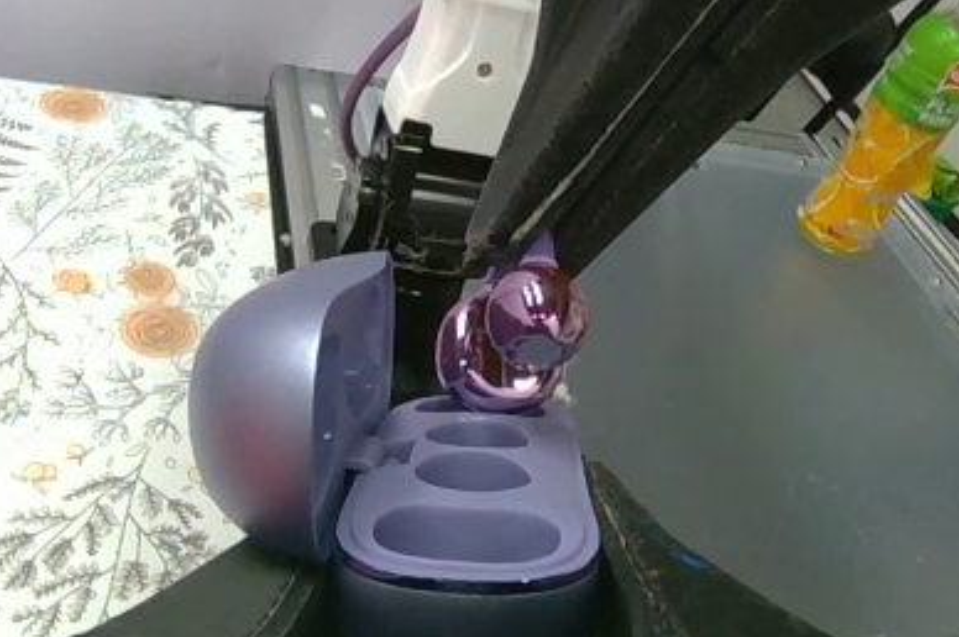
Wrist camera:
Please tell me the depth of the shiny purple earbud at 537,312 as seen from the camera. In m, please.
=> 0.12 m
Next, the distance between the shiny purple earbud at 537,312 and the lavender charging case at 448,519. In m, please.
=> 0.03 m
